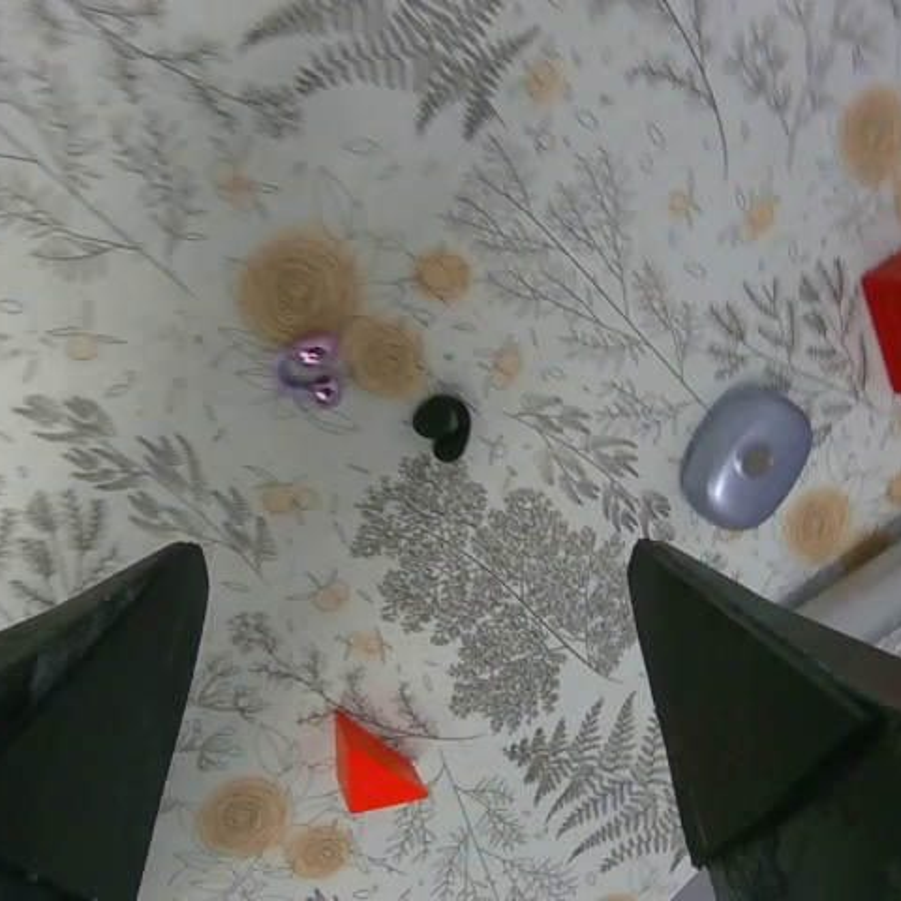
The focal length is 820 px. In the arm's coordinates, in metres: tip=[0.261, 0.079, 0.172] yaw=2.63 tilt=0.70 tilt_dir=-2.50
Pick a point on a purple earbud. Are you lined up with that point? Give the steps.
Purple earbud: pixel (305, 376)
Spot straight below the gripper: (279, 405)
Offset right in the picture ≈ 0.010 m
Offset up in the picture ≈ 0.010 m
Picture right, in the arm's axes = (cos(yaw), sin(yaw)) = (cos(2.63), sin(2.63)) = (-0.872, 0.490)
Picture up, in the arm's axes = (-sin(yaw), cos(yaw)) = (-0.490, -0.872)
Move = offset right · picture right + offset up · picture up = 0.010 · (-0.872, 0.490) + 0.010 · (-0.490, -0.872) = (-0.014, -0.004) m
New position = tip + move = (0.261, 0.079) + (-0.014, -0.004) = (0.247, 0.075) m
Distance to move = √((-0.014)² + (-0.004)²) = 0.015 m
Lined up (within 0.02 m)? 0.015 < 0.02, so yes
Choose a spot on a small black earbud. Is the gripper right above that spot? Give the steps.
Small black earbud: pixel (443, 421)
Spot straight below the gripper: (279, 405)
Offset right in the picture ≈ 0.063 m
Offset up in the picture ≈ -0.010 m
Picture right, in the arm's axes = (cos(yaw), sin(yaw)) = (cos(2.63), sin(2.63)) = (-0.872, 0.490)
Picture up, in the arm's axes = (-sin(yaw), cos(yaw)) = (-0.490, -0.872)
Move = offset right · picture right + offset up · picture up = 0.063 · (-0.872, 0.490) + (-0.010) · (-0.490, -0.872) = (-0.050, 0.040) m
New position = tip + move = (0.261, 0.079) + (-0.050, 0.040) = (0.211, 0.119) m
Distance to move = √((-0.050)² + 0.040²) = 0.064 m
Lined up (within 0.02 m)? 0.064 ≥ 0.02, so no
